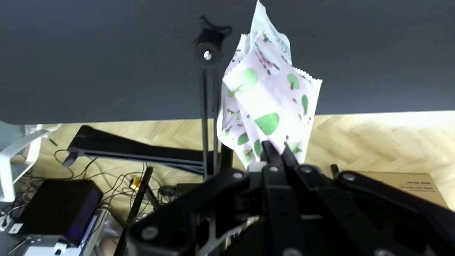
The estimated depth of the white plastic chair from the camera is 111.7 cm.
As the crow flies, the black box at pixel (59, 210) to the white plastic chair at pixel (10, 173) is 125.4 cm.
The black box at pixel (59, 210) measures 54.9 cm across.
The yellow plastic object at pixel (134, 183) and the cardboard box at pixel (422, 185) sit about 214.0 cm from each other.
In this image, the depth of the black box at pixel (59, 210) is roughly 217.2 cm.
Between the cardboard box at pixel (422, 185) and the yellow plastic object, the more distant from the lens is the yellow plastic object.
